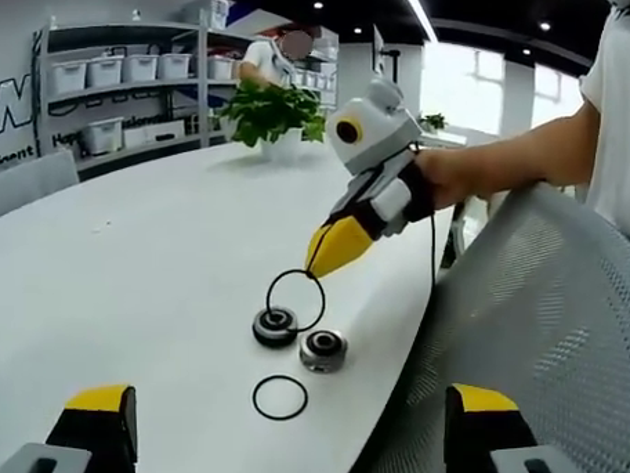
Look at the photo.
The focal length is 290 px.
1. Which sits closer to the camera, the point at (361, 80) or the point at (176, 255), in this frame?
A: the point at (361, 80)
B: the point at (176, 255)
B
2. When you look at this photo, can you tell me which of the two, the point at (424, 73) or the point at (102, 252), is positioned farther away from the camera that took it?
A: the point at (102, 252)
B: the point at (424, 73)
B
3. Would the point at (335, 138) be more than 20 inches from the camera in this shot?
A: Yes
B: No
B
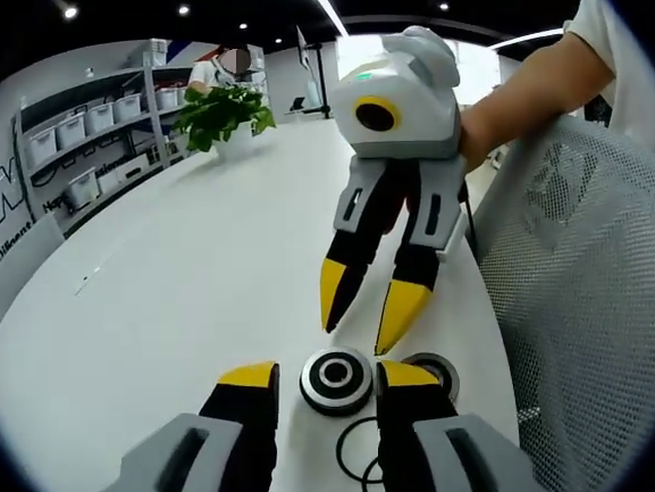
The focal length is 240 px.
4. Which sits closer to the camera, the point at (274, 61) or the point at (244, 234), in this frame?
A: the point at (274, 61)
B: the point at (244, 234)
B
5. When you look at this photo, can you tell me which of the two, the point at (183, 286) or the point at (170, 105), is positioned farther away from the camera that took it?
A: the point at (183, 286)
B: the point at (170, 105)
B
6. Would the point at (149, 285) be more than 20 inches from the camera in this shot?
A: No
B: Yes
A
